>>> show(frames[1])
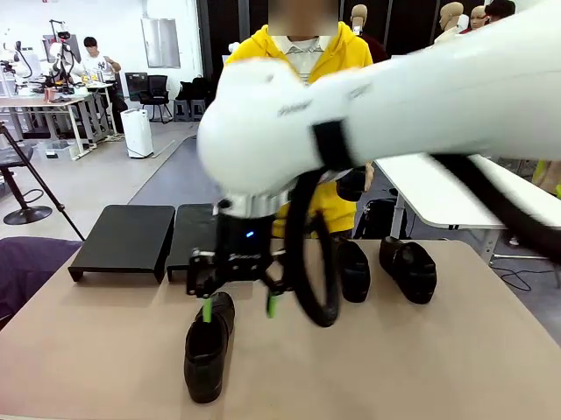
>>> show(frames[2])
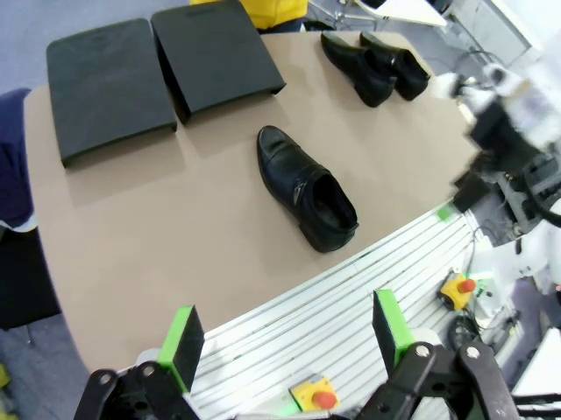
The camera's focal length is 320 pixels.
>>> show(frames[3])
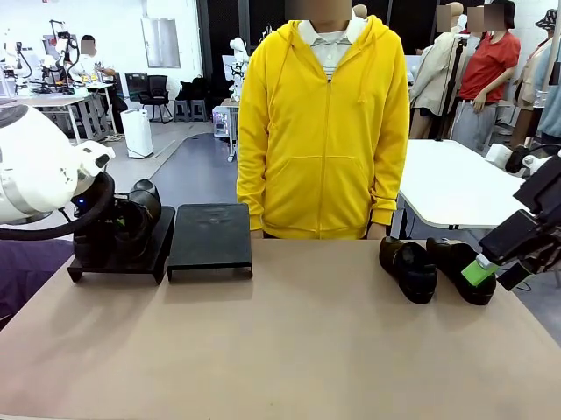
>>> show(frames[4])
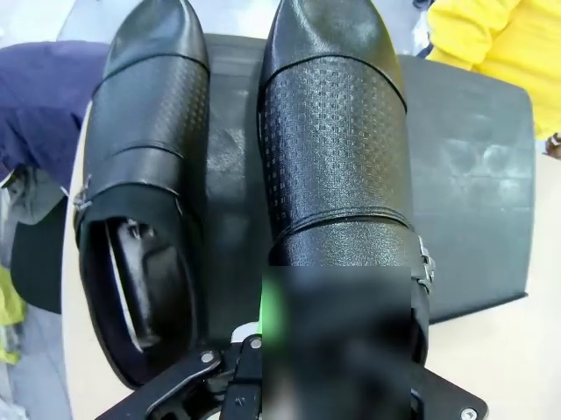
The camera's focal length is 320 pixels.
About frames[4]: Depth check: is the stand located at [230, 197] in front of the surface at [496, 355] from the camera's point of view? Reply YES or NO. YES
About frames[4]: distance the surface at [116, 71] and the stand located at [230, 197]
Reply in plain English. About 125 mm apart.
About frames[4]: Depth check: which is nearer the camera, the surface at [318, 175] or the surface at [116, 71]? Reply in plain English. The surface at [318, 175] is closer.
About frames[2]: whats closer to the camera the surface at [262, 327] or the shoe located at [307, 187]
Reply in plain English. The shoe located at [307, 187] is closest.
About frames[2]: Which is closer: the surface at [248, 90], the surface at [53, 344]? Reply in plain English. Going with the surface at [248, 90].
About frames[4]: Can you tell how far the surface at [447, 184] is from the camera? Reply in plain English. Maybe 265 mm.
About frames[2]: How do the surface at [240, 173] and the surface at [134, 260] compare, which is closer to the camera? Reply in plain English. The surface at [134, 260] is in front.
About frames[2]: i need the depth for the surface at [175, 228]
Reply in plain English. Roughly 515 mm from the viewpoint.
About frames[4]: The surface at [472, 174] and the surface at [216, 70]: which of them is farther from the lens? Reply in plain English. The surface at [472, 174] lies farther out.
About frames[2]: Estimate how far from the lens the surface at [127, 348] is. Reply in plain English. I'd say 425 mm.
